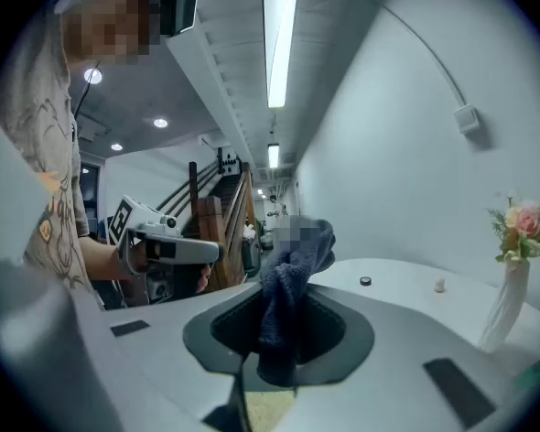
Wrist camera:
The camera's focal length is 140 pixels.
Q: Can you tell how far the spot at pixel (260,89) is from the camera?
1) 131.8 centimetres
2) 13.5 centimetres
3) 61.7 centimetres
4) 28.9 centimetres
A: 1
Q: Would you say the spot at pixel (243,294) or the spot at pixel (169,275) is farther from the camera?
1) the spot at pixel (169,275)
2) the spot at pixel (243,294)
A: 1
Q: Work out how far the cloth at pixel (290,279) is from the camera's viewpoint.
1) 1.7 centimetres
2) 6.9 centimetres
3) 3.4 centimetres
4) 0.9 centimetres
A: 2
